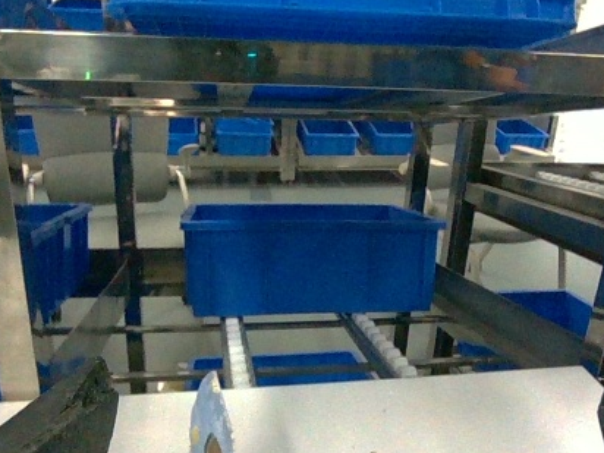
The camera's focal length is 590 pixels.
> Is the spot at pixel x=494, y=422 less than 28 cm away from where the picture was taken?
no
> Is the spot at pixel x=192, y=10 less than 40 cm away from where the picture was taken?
no
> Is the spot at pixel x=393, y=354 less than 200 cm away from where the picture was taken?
yes
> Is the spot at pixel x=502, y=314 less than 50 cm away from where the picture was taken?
no
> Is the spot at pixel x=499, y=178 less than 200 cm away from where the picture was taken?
yes
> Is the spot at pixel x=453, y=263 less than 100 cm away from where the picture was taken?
no
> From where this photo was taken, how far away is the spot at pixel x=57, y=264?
Looking through the camera, the spot at pixel x=57, y=264 is about 97 cm away.
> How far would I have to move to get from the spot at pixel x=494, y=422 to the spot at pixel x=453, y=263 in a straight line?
The Euclidean distance from the spot at pixel x=494, y=422 to the spot at pixel x=453, y=263 measures 67 cm.
